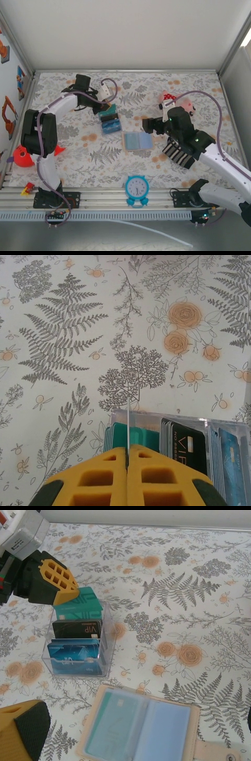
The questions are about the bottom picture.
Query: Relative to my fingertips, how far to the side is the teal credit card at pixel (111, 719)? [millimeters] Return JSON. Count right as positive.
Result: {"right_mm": -54}
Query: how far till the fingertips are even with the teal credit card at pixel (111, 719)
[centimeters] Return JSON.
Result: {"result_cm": 14.5}
